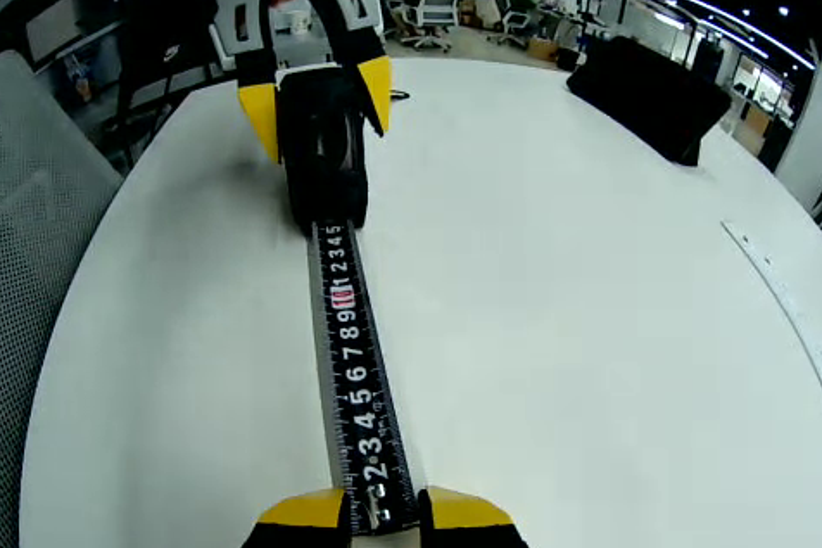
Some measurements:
Q: Is the breadth of the tape measure at x=366, y=429 smaller than 10 millimetres?
A: no
Q: How far back from the lens is the tape measure at x=366, y=429? Tell me briefly.
A: It's 129 millimetres away.
